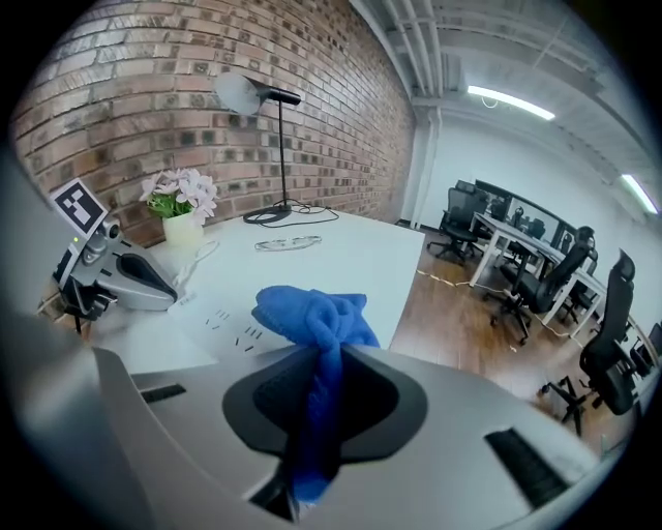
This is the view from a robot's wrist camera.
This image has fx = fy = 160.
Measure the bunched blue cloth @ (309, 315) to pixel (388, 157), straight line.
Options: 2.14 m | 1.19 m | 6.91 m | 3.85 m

2.14 m

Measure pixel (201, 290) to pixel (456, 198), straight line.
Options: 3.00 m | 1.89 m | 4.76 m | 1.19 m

3.00 m

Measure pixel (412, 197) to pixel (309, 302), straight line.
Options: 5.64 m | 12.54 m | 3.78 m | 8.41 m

3.78 m

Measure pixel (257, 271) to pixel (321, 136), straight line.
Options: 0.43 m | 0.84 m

0.84 m

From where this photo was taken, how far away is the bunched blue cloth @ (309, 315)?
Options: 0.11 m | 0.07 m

0.11 m

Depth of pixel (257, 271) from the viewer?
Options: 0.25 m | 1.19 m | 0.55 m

0.25 m

